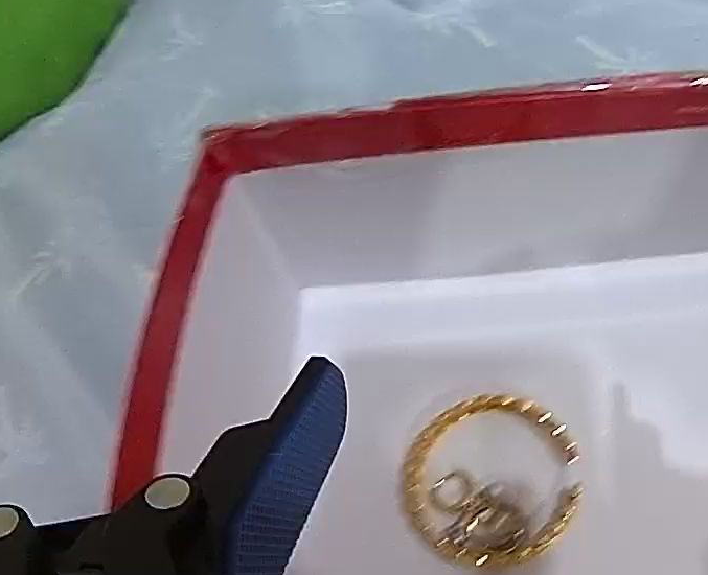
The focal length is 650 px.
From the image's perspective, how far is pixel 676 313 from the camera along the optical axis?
219 mm

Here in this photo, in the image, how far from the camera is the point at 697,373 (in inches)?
8.09

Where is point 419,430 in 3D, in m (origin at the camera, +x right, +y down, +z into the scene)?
(0.022, 0.051, 0.227)

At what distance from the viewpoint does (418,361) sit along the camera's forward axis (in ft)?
0.791

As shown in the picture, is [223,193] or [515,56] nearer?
[223,193]

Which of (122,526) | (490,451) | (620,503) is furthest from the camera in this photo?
(490,451)

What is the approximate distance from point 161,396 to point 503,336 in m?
0.129

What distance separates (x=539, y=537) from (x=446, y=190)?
0.386 feet

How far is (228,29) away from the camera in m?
0.366

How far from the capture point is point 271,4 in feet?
1.197

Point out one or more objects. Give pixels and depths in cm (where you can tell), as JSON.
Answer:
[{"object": "red-rimmed white box", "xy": [634, 111], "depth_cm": 17.1}, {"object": "gold bangle", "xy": [493, 487]}]

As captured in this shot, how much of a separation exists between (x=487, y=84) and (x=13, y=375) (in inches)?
10.99

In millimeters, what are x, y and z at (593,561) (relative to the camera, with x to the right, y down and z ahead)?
(71, 91, 185)

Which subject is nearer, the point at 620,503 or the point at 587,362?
the point at 620,503

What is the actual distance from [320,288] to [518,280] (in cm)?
8.0

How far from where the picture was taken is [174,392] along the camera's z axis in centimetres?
17.3

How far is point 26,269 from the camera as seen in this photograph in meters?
0.322

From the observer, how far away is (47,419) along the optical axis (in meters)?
0.270
